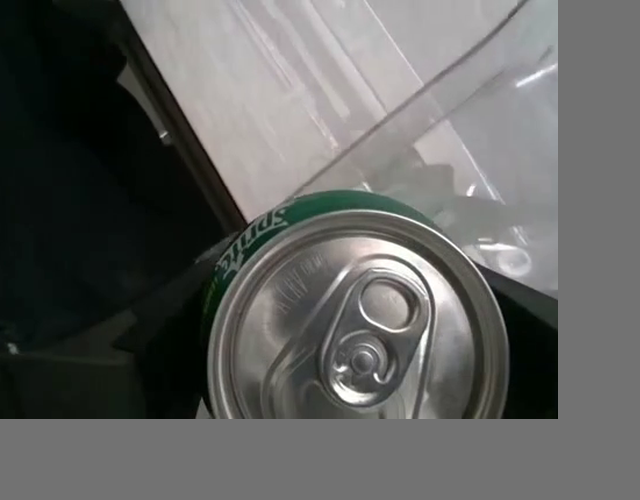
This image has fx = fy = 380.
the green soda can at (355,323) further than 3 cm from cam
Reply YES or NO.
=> YES.
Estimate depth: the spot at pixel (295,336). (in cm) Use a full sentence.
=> The distance from the camera to the spot at pixel (295,336) is 7.8 cm.
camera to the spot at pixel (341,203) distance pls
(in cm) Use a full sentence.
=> The photo places the spot at pixel (341,203) at a depth of 8.5 cm.
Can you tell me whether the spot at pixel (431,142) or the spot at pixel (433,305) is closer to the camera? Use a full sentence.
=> Of the spot at pixel (431,142) and the spot at pixel (433,305), the camera is closer to the spot at pixel (433,305).
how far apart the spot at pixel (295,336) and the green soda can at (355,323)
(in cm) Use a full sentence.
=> A straight line from the spot at pixel (295,336) to the green soda can at (355,323) would be 1.3 cm long.
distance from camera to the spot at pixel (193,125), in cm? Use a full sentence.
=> From the lens, the spot at pixel (193,125) is about 32.2 cm away.
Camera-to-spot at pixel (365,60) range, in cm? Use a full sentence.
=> Seen from the camera, the spot at pixel (365,60) lies at a depth of 26.4 cm.
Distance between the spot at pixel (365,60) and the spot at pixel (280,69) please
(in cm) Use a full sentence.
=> The distance of the spot at pixel (365,60) from the spot at pixel (280,69) is about 6.5 cm.
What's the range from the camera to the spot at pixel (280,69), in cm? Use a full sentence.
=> From where the picture was taken, the spot at pixel (280,69) is about 28.9 cm away.
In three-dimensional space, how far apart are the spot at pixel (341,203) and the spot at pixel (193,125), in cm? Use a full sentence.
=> Between the spot at pixel (341,203) and the spot at pixel (193,125), the distance is 26.2 cm.
